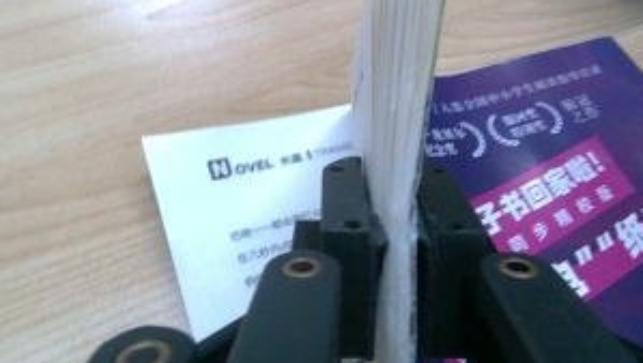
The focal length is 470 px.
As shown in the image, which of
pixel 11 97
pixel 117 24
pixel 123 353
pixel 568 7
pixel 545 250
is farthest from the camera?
pixel 568 7

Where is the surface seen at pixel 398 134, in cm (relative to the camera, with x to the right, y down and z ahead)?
(1.5, -0.9, 9.0)

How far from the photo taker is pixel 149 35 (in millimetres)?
178

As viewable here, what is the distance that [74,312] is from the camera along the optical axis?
123 mm

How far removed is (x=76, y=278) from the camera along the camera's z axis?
128 millimetres

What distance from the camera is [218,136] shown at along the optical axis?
0.494 feet

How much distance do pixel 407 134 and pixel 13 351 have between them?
0.109m

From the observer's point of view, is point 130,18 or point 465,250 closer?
point 465,250

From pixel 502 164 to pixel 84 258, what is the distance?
0.414ft

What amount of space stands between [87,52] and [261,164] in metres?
0.079

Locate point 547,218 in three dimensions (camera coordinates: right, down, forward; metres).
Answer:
(0.068, 0.011, 0.136)

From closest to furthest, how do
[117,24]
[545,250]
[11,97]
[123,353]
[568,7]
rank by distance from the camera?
[123,353], [545,250], [11,97], [117,24], [568,7]

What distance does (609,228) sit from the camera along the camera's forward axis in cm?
13.6

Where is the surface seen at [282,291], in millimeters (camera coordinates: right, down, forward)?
(-6, 17, 70)

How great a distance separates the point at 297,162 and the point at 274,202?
0.015m

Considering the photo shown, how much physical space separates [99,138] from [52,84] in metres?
0.029

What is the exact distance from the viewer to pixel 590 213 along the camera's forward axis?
0.455 ft

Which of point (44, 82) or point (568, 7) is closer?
point (44, 82)

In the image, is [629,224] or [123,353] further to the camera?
[629,224]

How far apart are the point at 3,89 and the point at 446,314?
15.9 centimetres

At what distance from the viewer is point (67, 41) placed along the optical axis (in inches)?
6.84

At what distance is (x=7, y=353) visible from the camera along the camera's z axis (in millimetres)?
117

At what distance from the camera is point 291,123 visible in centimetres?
15.6
